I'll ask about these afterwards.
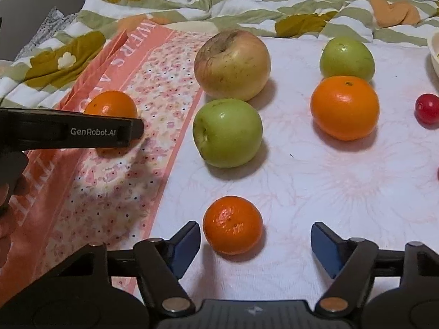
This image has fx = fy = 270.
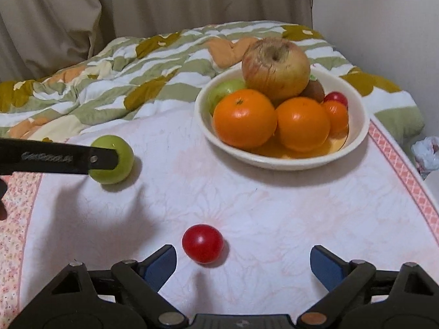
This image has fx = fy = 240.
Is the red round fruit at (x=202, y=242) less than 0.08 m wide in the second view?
yes
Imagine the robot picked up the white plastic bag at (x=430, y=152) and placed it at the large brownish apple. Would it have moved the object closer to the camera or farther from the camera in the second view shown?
closer
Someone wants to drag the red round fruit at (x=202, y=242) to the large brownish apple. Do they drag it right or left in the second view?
right
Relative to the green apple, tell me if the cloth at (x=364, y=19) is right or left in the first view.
right
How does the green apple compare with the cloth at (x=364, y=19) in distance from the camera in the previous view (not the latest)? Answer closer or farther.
closer
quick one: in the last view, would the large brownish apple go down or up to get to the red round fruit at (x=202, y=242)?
down
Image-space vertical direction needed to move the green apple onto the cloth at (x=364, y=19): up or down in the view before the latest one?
up
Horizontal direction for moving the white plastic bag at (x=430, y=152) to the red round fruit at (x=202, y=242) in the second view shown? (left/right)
left
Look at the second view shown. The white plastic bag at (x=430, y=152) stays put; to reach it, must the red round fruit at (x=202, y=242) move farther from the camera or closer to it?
farther
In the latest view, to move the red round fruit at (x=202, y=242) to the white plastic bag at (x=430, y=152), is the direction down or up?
up
